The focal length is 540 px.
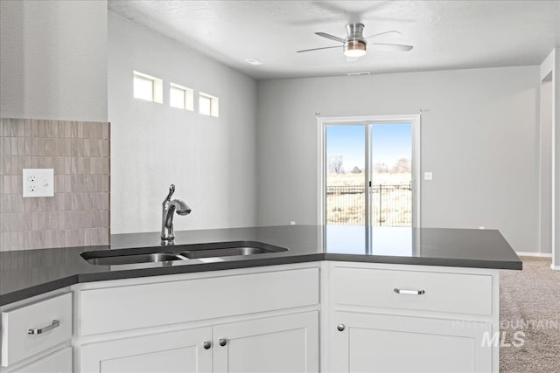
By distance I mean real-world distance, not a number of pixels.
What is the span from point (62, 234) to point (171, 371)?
778mm

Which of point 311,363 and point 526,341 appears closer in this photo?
point 311,363

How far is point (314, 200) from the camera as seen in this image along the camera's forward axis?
8695 mm

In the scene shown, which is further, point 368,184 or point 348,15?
point 368,184

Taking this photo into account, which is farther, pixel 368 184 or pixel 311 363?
pixel 368 184

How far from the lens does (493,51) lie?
6.86 meters

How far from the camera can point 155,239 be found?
7.86ft

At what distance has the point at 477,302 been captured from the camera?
72.1 inches

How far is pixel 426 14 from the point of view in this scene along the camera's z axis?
5207mm

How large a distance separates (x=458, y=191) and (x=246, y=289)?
265 inches

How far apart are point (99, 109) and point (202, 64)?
4835 millimetres

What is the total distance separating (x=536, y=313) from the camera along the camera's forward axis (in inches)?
181

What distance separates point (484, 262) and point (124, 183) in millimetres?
4237

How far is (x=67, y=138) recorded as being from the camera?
2.18 meters

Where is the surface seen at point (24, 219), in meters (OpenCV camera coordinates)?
(-0.98, 0.13, 2.08)

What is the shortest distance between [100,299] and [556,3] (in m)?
4.91

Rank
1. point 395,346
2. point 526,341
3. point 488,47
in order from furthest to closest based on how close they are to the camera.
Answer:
point 488,47 > point 526,341 > point 395,346

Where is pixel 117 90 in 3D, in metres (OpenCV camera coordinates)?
(-1.57, -0.93, 5.24)

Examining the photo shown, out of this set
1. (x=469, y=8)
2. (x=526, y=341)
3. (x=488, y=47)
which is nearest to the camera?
(x=526, y=341)

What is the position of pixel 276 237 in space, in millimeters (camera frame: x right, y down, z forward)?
(-14, 234, 2494)

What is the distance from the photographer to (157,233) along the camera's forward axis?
263cm

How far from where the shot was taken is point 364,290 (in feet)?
6.39

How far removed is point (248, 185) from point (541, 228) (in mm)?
4345
